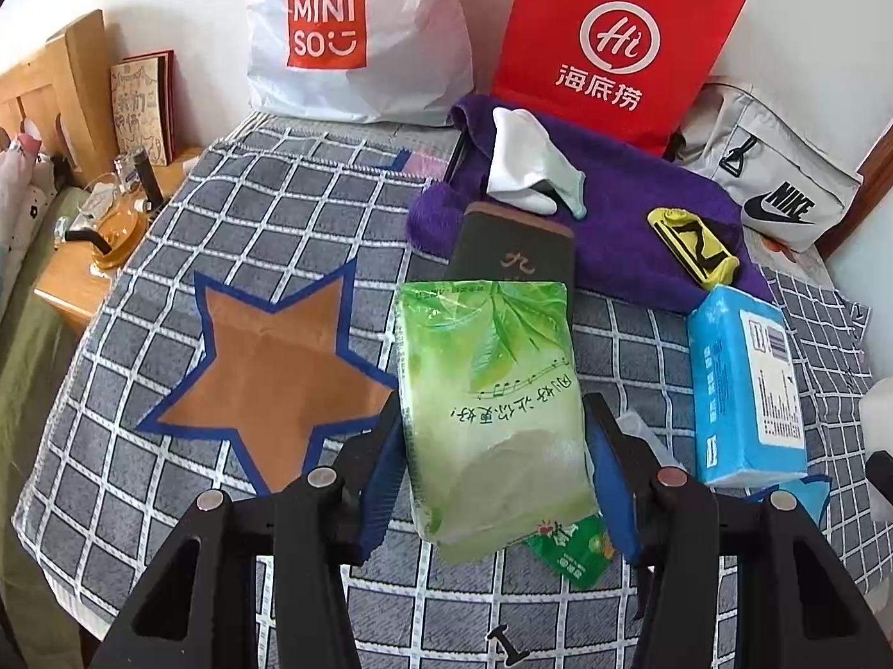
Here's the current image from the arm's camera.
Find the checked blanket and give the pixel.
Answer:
column 296, row 214
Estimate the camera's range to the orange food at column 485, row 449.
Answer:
I can't find the orange food in this picture.
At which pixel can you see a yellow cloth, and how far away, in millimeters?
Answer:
column 694, row 240, 379 millimeters
